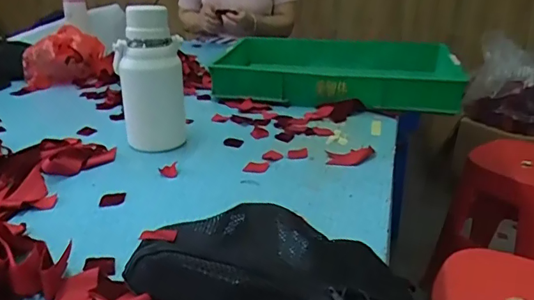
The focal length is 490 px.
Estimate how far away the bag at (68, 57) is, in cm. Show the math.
Edges: (23, 72), (111, 55)
Real size: about 21.4 cm
Size in pixels = sqrt((111 - 23)^2 + (72 - 55)^2) = 90 px
Depth = focal length * real size / size in pixels = 490 * 21.4 / 90 = 116.5 cm
